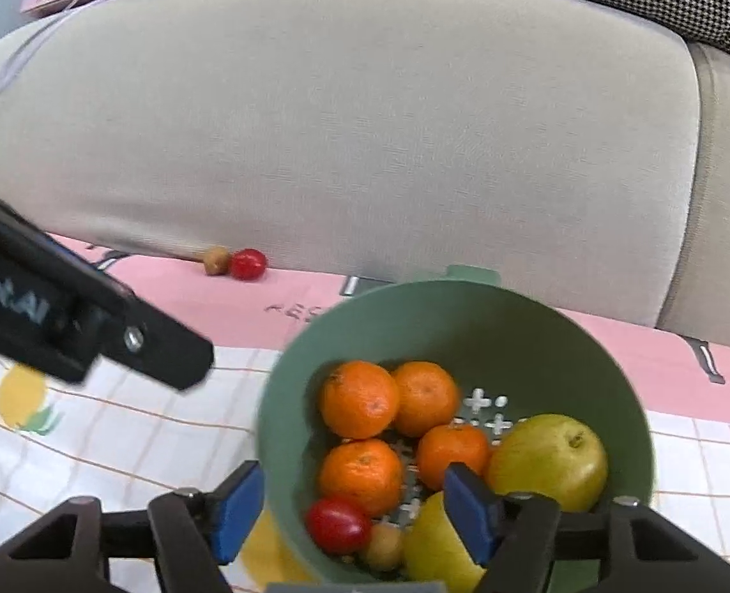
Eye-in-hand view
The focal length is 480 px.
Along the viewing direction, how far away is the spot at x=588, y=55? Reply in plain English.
From where the picture was taken, the spot at x=588, y=55 is about 14.1 inches away.

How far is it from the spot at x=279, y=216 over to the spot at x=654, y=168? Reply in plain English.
The 3D distance between the spot at x=279, y=216 and the spot at x=654, y=168 comes to 13.7 inches.

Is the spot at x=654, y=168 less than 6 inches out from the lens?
No.

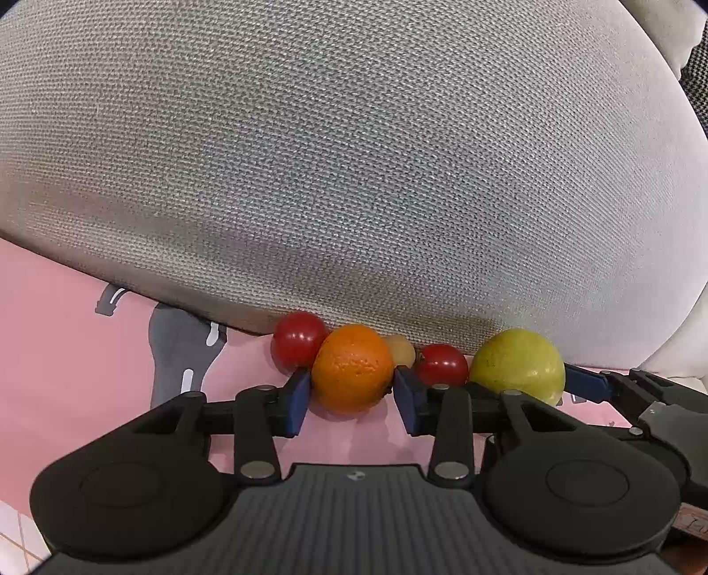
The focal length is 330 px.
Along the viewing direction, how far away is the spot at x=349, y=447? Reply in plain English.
From where the picture was taken, the spot at x=349, y=447 is about 6.2 inches away.

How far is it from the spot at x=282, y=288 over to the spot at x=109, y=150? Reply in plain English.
The 3D distance between the spot at x=282, y=288 and the spot at x=109, y=150 comes to 4.4 inches.

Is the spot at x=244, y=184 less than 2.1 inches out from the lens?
No.

